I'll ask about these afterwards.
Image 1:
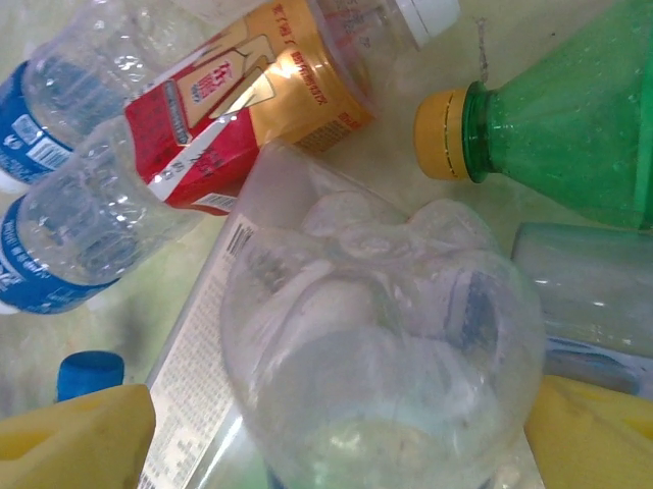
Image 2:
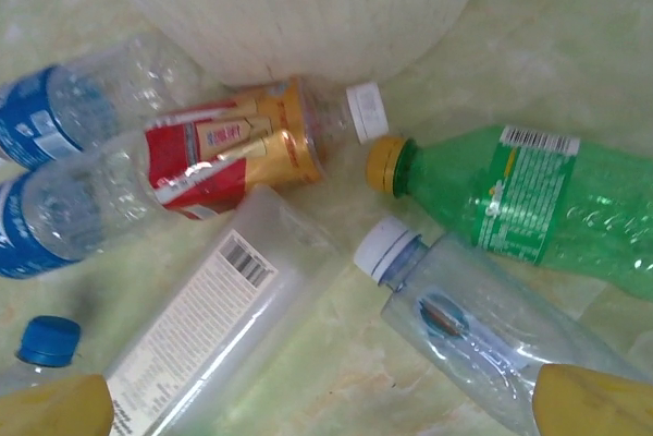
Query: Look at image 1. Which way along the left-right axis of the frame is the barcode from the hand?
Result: left
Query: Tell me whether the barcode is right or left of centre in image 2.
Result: right
